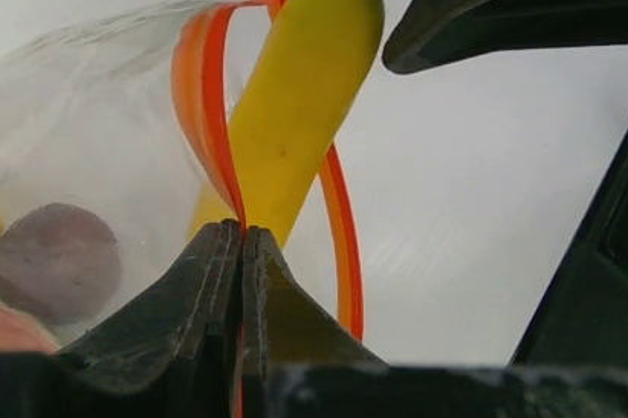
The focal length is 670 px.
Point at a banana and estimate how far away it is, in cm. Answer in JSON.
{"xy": [315, 60], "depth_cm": 17.6}
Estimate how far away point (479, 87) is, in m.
0.505
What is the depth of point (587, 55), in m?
0.562
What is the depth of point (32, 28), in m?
0.410
